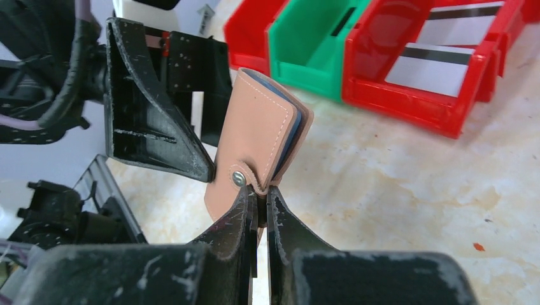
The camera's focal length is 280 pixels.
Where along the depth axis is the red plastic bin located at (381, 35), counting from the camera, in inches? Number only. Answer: 11.3
